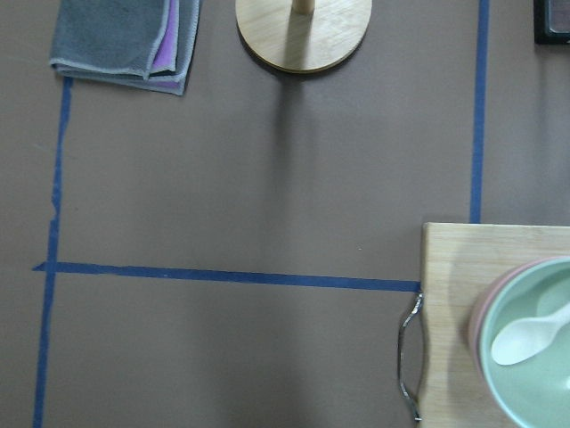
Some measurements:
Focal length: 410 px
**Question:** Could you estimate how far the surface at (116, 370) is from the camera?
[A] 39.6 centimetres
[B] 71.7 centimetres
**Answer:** [A] 39.6 centimetres

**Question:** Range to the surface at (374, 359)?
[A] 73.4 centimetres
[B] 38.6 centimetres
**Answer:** [B] 38.6 centimetres

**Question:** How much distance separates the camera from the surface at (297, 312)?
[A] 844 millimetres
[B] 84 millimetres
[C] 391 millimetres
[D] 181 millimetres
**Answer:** [C] 391 millimetres

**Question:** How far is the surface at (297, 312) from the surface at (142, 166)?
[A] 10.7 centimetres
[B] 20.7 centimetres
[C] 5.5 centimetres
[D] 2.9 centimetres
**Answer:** [B] 20.7 centimetres

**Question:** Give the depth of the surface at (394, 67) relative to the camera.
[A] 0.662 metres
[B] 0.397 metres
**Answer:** [B] 0.397 metres

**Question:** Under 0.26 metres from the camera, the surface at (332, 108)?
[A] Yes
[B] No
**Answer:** [B] No

